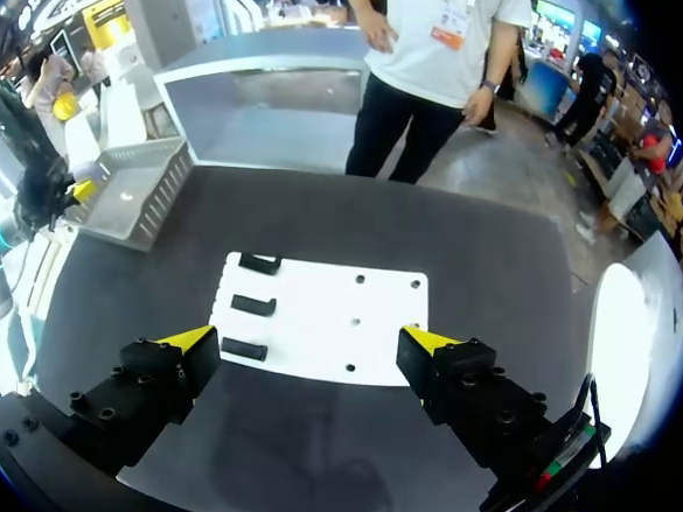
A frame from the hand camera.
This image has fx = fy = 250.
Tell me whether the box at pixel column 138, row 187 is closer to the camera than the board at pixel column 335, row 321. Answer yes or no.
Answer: no
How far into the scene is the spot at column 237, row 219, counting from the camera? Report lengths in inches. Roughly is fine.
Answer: In this image, the depth of the spot at column 237, row 219 is roughly 15in.
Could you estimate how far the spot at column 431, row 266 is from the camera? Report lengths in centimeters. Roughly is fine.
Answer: The z-distance from the camera to the spot at column 431, row 266 is 35cm.
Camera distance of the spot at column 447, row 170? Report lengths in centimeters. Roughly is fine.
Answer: The spot at column 447, row 170 lies at roughly 136cm from the camera.
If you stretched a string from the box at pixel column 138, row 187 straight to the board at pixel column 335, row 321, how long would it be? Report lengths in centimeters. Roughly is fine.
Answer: The direct distance between the box at pixel column 138, row 187 and the board at pixel column 335, row 321 works out to 53cm.
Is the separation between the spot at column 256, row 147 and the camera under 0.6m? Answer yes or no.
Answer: no
